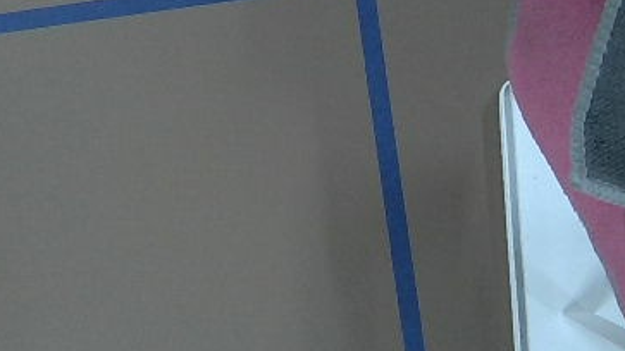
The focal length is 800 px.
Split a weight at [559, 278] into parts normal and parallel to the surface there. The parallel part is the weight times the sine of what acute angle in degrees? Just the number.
1
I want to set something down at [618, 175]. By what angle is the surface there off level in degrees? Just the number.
7
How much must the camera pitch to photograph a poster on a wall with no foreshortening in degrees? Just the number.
89
